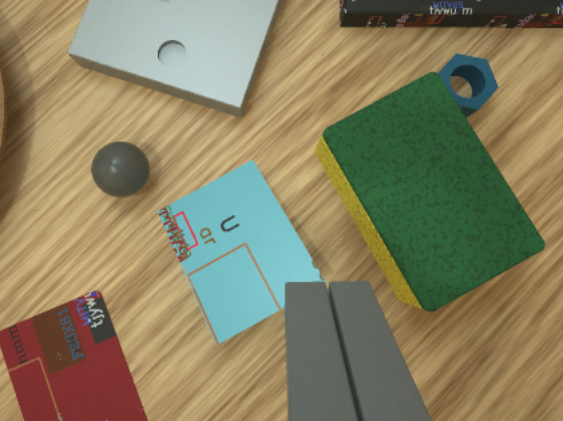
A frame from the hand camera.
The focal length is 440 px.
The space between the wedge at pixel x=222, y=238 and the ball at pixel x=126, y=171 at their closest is 1.4 cm.
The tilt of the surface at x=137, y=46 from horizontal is 0 deg.
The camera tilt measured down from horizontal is 84 deg.
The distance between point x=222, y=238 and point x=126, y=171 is 5.4 cm.
